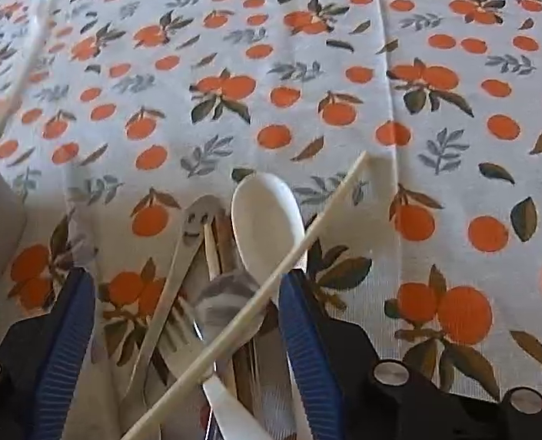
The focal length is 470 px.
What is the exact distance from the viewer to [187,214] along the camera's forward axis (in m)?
0.248

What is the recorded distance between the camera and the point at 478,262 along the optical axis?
7.98 inches

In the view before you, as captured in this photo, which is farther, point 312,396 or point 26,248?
point 26,248

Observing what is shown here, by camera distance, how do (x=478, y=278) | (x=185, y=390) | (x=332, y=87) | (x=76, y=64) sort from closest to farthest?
(x=185, y=390)
(x=478, y=278)
(x=332, y=87)
(x=76, y=64)

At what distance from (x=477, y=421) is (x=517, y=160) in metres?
0.198

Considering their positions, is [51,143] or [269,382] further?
[51,143]

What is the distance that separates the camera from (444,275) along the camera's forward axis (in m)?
0.202

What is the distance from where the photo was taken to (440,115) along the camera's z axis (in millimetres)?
264

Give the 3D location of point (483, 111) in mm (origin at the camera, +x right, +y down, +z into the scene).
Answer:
(130, -60, 260)

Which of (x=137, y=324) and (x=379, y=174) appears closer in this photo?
(x=137, y=324)

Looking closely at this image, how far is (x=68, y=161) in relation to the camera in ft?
0.960

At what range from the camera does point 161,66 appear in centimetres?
34.7

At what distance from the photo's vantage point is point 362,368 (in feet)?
0.286

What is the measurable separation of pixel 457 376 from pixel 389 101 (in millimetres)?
169

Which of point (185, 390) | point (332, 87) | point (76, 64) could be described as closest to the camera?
point (185, 390)

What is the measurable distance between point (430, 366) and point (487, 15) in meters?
0.281

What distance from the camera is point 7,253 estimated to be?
243mm

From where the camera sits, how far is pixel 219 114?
297 mm

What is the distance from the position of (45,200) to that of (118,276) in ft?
0.284

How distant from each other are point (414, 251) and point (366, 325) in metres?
0.043

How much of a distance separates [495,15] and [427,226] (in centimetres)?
21.8

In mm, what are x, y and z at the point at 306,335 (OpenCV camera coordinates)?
(8, 25, 101)

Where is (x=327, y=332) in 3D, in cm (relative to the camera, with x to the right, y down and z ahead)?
(1.2, 2.4, 9.8)
